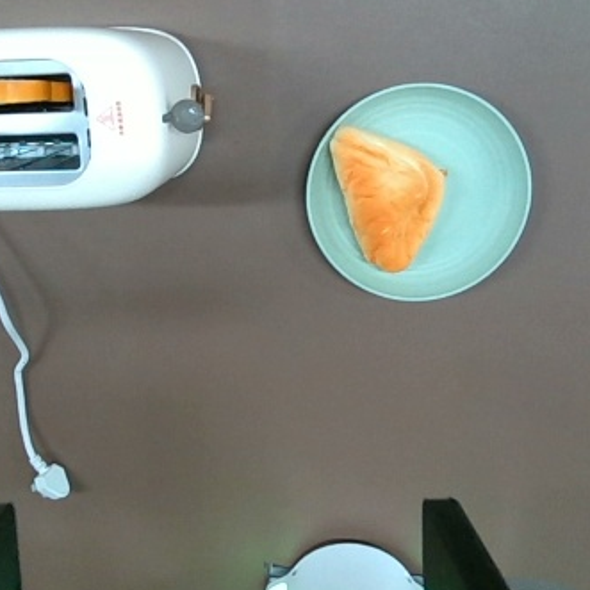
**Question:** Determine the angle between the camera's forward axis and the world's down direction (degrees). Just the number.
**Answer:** 19

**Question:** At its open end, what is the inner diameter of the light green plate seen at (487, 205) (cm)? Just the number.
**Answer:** 18.4

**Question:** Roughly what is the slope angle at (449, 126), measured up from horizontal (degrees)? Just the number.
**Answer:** 5

